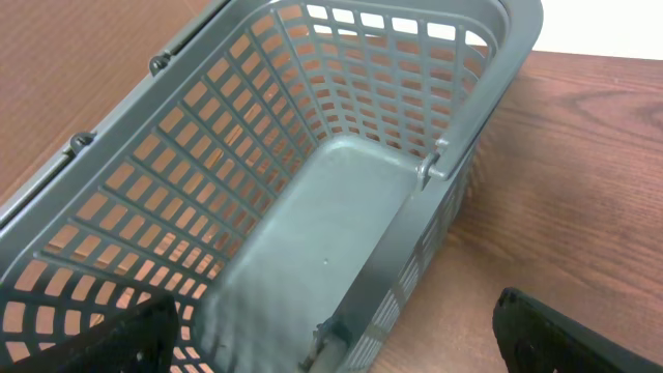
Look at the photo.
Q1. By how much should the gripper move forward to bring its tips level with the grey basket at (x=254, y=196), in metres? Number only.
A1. 0.344

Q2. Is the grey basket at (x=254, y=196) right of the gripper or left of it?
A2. left

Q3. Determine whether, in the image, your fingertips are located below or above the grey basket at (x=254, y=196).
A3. below

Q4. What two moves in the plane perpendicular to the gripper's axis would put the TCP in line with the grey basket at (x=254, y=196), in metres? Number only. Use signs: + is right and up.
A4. [-0.111, -0.145]

